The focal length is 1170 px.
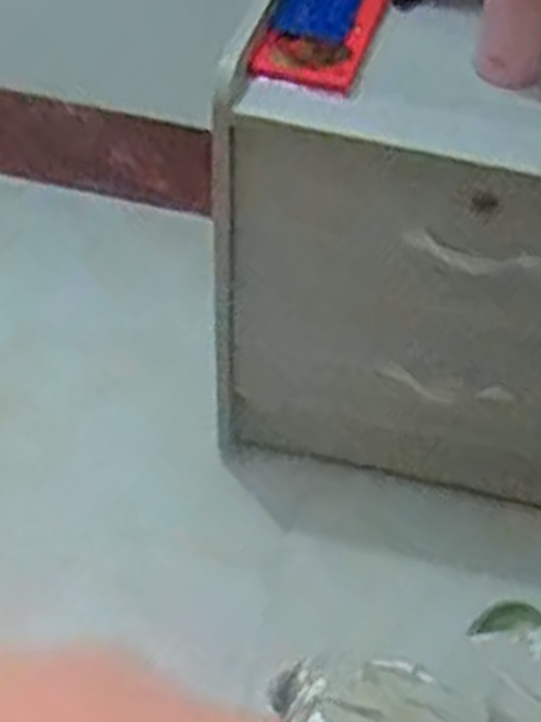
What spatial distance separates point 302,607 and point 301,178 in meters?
0.499

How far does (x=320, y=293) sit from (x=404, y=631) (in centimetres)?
39.6

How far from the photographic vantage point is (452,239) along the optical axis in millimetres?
1052

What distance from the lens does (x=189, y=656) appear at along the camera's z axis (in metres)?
1.300

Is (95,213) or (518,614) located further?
(95,213)

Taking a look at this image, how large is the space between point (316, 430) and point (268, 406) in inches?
2.36

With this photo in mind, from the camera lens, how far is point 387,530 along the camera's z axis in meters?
1.294

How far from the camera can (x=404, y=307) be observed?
1134 mm

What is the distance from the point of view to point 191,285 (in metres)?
1.611

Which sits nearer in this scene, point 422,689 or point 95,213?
point 422,689

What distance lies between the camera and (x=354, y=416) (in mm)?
1263

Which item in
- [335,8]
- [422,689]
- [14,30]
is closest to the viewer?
[422,689]

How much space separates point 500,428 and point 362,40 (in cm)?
42.1

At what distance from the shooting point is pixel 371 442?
1287 millimetres

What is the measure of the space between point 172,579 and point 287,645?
5.81 inches

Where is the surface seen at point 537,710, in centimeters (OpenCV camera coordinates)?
(13.9, 18.2, 59.6)

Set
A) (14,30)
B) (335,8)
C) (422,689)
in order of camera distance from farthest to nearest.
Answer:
(14,30) → (335,8) → (422,689)

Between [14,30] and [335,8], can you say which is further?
[14,30]

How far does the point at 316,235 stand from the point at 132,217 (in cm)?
61.7

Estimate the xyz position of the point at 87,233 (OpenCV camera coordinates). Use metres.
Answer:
(-0.250, -0.176, 1.651)

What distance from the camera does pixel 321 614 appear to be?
129.6cm

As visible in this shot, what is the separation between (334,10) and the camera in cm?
110.9

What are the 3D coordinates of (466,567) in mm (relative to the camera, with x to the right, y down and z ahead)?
(216, 227, 1272)
